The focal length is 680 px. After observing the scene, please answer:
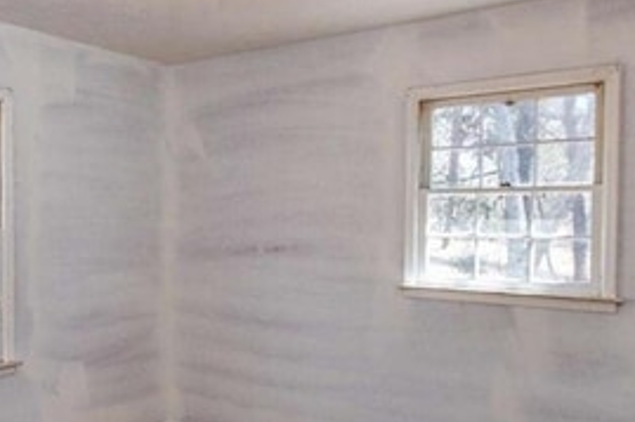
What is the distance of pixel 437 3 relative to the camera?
342 cm

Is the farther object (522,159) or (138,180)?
(138,180)

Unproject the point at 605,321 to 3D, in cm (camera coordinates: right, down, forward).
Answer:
(123, 49, 332)

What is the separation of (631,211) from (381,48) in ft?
4.68

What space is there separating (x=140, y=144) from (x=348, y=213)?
1.42 meters

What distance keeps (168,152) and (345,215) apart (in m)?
1.36

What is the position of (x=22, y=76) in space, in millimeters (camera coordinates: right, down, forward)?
(-1602, -734, 3427)

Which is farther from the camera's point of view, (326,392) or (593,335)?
(326,392)

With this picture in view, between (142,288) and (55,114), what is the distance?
1.30 m

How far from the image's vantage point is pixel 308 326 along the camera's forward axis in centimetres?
401

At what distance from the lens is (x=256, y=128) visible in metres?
4.16

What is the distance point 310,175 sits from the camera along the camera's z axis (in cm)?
399

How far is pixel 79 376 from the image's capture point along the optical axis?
3785 mm

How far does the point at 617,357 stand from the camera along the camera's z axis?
10.8 feet

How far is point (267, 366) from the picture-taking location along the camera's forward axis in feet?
13.6

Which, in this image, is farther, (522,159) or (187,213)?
(187,213)

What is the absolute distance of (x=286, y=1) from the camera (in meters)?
3.21

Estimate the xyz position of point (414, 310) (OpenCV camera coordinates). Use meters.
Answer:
(0.47, 0.52, 3.69)

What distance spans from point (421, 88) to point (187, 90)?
1.57 meters

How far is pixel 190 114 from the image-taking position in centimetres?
439

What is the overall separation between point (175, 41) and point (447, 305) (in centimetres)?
208
